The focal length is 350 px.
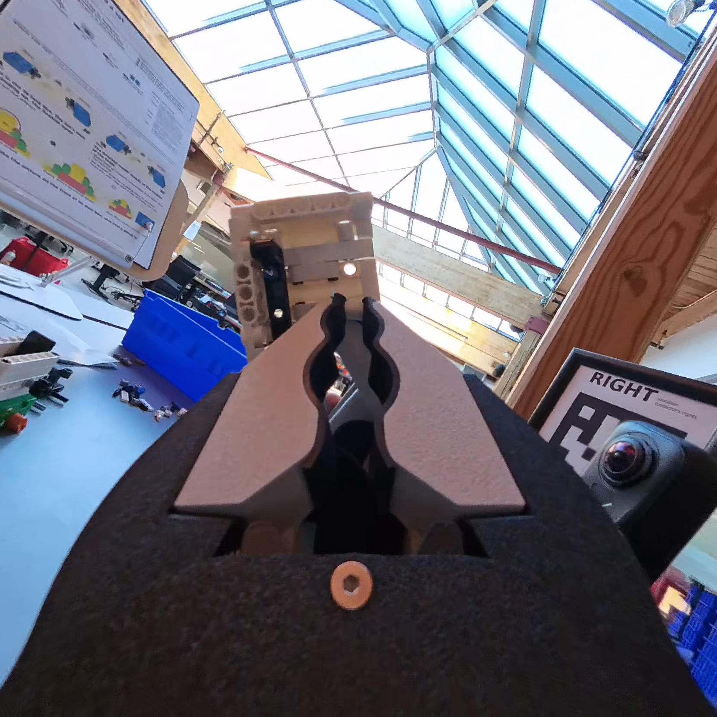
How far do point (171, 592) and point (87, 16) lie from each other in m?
0.876

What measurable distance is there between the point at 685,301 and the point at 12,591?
16.064 ft

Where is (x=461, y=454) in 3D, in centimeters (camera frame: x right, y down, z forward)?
(2.2, 2.0, 7.5)

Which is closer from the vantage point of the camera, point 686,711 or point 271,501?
point 686,711

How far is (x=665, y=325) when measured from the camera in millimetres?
3896

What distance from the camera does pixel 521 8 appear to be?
3549mm

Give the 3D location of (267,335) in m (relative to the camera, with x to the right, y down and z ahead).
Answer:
(-0.036, -0.010, 0.138)

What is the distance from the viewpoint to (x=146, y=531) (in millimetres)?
61

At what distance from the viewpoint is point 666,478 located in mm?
146

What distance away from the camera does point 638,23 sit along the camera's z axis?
2.749 meters

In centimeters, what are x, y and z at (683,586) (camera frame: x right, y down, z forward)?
(255.8, 178.2, 286.8)

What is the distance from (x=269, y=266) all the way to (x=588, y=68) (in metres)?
4.958

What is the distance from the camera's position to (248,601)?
0.050 meters

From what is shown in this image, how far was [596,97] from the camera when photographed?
136.27 inches

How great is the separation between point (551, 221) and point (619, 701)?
19.379 ft

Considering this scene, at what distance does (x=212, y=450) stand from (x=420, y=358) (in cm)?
6.0

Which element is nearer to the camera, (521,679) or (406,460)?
(521,679)

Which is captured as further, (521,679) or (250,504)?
(250,504)

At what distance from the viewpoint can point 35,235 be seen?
13.594ft

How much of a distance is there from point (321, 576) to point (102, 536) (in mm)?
39

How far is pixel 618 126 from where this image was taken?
130.82 inches
